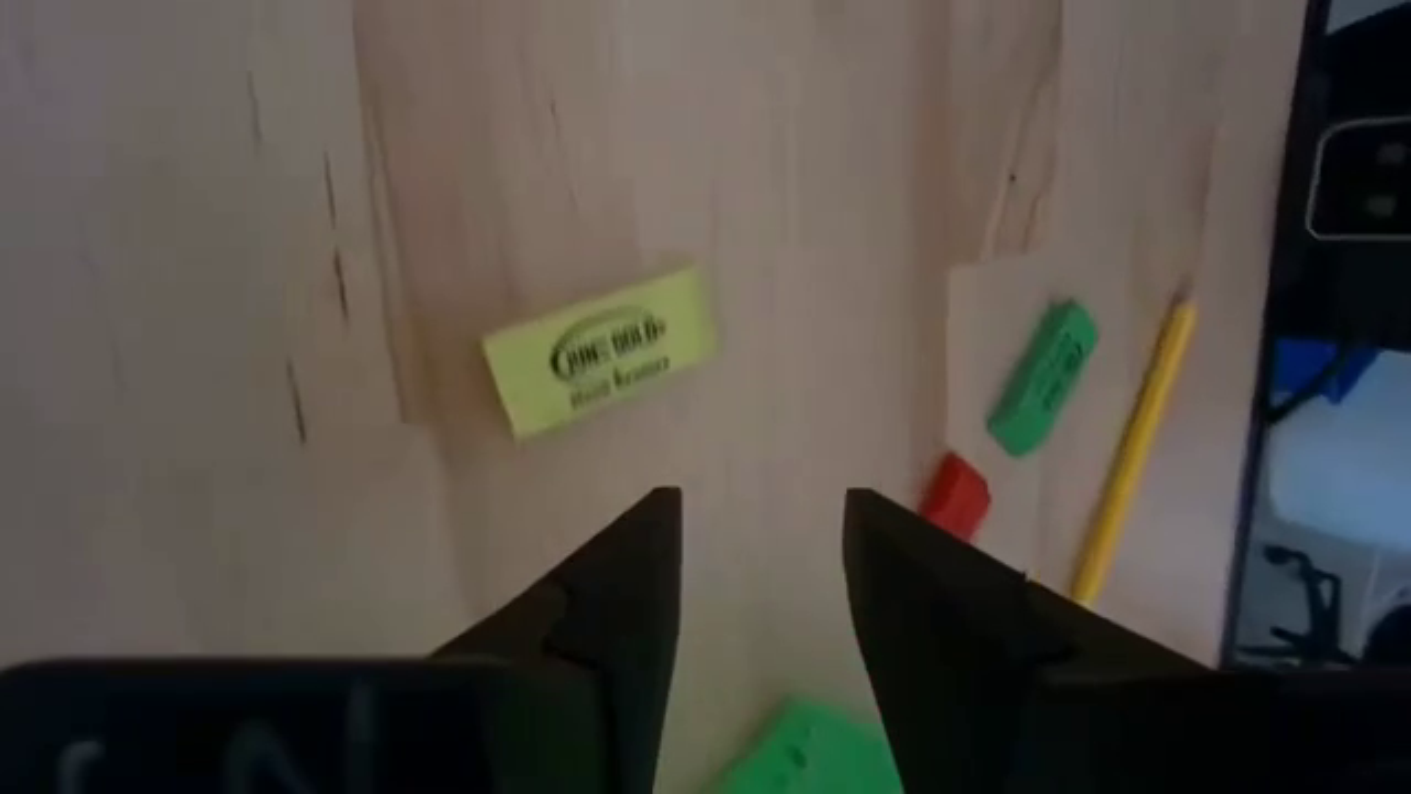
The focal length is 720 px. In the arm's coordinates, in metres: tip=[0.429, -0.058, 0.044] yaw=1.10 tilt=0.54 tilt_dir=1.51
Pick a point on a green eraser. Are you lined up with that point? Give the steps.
Green eraser: pixel (1065, 338)
Spot straight below the gripper: (641, 462)
Offset right in the image ~ 0.143 m
Offset up in the image ~ 0.022 m
Image right, in the arm's axes = (cos(yaw), sin(yaw)) = (cos(1.10), sin(1.10)) = (0.454, 0.891)
Image up, in the arm's axes = (-sin(yaw), cos(yaw)) = (-0.891, 0.454)
Move = offset right * image right + offset up * image up = 0.143 * (0.454, 0.891) + 0.022 * (-0.891, 0.454) = (0.045, 0.137) m
Goal = tip + move = (0.429, -0.058) + (0.045, 0.137) = (0.474, 0.079) m
Length of the move = sqrt(0.045**2 + 0.137**2) = 0.144 m
Lined up (within 0.02 m)? 0.144 >= 0.02, so no
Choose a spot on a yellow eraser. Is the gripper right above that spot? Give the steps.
Yellow eraser: pixel (576, 360)
Spot straight below the gripper: (641, 462)
Offset right in the image ~ -0.016 m
Offset up in the image ~ 0.022 m
Image right, in the arm's axes = (cos(yaw), sin(yaw)) = (cos(1.10), sin(1.10)) = (0.454, 0.891)
Image up, in the arm's axes = (-sin(yaw), cos(yaw)) = (-0.891, 0.454)
Move = offset right * image right + offset up * image up = -0.016 * (0.454, 0.891) + 0.022 * (-0.891, 0.454) = (-0.027, -0.004) m
Goal = tip + move = (0.429, -0.058) + (-0.027, -0.004) = (0.402, -0.062) m
Length of the move = sqrt((-0.027)**2 + (-0.004)**2) = 0.027 m
Lined up (within 0.02 m)? 0.027 >= 0.02, so no
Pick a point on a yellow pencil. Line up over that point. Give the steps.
Yellow pencil: pixel (1105, 532)
Spot straight below the gripper: (641, 462)
Offset right in the image ~ 0.184 m
Offset up in the image ~ -0.049 m
Image right, in the arm's axes = (cos(yaw), sin(yaw)) = (cos(1.10), sin(1.10)) = (0.454, 0.891)
Image up, in the arm's axes = (-sin(yaw), cos(yaw)) = (-0.891, 0.454)
Move = offset right * image right + offset up * image up = 0.184 * (0.454, 0.891) + (-0.049) * (-0.891, 0.454) = (0.127, 0.142) m
Goal = tip + move = (0.429, -0.058) + (0.127, 0.142) = (0.556, 0.084) m
Length of the move = sqrt(0.127**2 + 0.142**2) = 0.191 m
Already lined up (within 0.02 m)? 0.191 >= 0.02, so no
